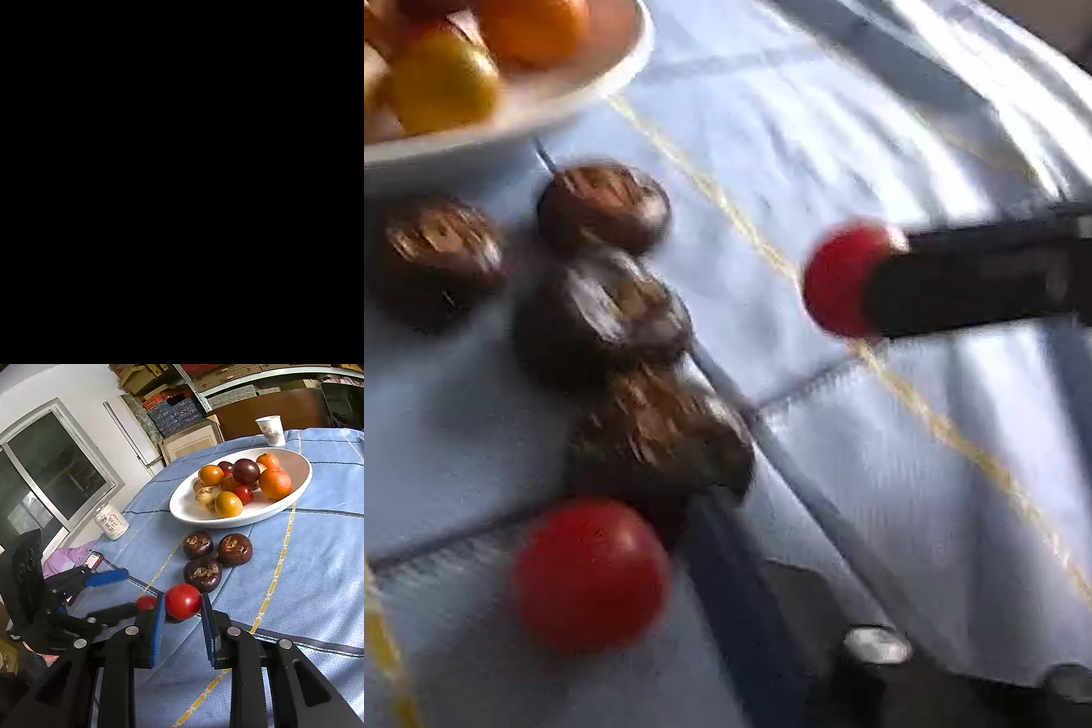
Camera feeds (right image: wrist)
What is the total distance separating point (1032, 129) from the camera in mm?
382

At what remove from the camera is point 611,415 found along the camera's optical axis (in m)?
0.161

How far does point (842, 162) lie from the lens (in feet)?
0.995

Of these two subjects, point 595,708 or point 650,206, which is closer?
point 595,708

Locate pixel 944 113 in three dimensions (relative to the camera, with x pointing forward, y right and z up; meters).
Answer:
(0.358, 0.121, 0.125)

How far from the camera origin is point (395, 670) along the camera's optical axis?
0.418ft

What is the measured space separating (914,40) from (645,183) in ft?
0.813

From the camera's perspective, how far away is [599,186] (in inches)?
8.37

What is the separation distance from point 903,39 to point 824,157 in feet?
0.463

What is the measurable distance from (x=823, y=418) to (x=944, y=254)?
3.18 inches

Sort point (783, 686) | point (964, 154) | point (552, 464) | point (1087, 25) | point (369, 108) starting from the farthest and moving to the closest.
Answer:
1. point (1087, 25)
2. point (964, 154)
3. point (369, 108)
4. point (552, 464)
5. point (783, 686)

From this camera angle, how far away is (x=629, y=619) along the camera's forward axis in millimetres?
130

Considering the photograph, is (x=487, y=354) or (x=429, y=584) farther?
(x=487, y=354)

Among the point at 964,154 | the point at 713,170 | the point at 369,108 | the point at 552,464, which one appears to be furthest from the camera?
the point at 964,154

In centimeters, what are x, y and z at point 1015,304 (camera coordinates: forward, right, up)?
(13.0, 5.5, 1.0)

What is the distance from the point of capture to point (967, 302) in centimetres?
13.4

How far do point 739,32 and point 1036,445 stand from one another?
10.79 inches

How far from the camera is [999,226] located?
0.461 ft

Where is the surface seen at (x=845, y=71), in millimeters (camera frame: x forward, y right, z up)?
(372, 71, 154)

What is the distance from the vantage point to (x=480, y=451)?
16.8cm

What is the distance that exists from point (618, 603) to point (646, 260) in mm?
126

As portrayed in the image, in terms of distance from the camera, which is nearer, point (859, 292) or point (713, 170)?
point (859, 292)

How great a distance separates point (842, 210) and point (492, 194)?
0.133m
